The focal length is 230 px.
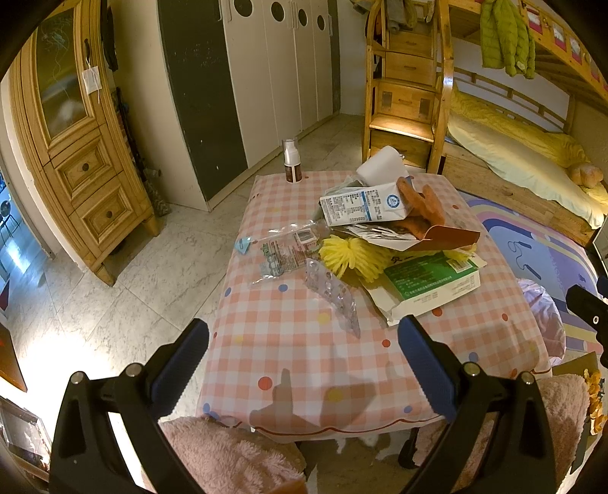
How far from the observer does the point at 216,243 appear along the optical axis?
1002 millimetres

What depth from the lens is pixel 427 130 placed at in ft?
3.972

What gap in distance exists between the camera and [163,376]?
0.064 meters

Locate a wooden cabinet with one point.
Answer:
(80,152)

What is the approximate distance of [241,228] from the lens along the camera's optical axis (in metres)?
0.405

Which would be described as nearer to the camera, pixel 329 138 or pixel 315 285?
pixel 315 285

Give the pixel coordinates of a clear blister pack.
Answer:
(334, 300)

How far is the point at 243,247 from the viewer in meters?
0.352

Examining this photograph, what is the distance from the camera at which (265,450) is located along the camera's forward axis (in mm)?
169

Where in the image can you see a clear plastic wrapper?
(285, 255)

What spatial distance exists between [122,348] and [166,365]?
3.069 feet

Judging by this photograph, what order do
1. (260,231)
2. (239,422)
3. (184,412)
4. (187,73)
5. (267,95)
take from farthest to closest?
(267,95) > (187,73) > (184,412) > (260,231) > (239,422)

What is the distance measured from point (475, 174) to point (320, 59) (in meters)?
1.677

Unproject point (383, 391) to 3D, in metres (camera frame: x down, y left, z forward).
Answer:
(0.135, -0.081, 0.197)

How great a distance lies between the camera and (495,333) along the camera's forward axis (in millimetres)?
215

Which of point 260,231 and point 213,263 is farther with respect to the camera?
point 213,263

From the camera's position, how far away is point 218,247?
3.232ft

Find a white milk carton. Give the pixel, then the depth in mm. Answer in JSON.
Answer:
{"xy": [361, 207], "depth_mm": 259}

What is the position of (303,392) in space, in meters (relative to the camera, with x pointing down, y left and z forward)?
(0.135, 0.000, 0.205)

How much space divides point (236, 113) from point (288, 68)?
66.7 cm

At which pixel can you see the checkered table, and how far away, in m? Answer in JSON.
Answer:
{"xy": [296, 353], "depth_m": 0.235}

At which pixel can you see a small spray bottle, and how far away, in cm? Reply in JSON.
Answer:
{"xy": [292, 167], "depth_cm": 44.5}

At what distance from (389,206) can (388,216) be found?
1.2cm
